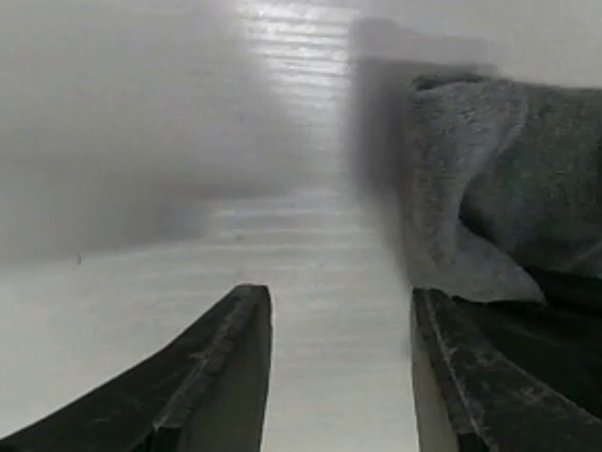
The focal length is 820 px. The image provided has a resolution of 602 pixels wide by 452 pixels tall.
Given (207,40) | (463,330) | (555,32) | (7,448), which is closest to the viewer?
(7,448)

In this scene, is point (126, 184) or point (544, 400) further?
point (126, 184)

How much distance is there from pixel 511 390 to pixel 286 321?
9.7 cm

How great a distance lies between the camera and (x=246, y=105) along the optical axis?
153 mm

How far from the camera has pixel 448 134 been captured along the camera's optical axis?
0.16 m

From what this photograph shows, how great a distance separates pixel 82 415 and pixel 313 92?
0.277 feet

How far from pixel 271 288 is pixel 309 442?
0.177 feet

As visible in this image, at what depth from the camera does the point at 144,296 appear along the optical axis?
169 millimetres

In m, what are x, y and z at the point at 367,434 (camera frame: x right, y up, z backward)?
(0.018, -0.055, -0.217)

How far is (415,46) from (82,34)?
62 mm

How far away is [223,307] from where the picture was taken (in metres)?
0.13

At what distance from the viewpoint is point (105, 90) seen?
0.14 m

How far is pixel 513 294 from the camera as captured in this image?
0.18 metres

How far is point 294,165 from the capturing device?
164 millimetres

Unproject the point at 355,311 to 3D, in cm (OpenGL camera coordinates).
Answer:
(1.3, -2.0, -19.1)

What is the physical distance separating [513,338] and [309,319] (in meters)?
0.05

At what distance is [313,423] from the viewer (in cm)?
20.8

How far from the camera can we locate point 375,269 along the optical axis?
187 millimetres

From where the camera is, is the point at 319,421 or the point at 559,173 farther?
the point at 319,421

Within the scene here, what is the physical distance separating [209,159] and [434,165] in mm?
44

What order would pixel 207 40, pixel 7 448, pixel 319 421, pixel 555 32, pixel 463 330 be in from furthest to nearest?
pixel 319 421
pixel 555 32
pixel 207 40
pixel 463 330
pixel 7 448

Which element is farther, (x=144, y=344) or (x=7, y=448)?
(x=144, y=344)

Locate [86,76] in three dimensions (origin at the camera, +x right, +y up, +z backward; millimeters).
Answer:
(-36, 25, -140)
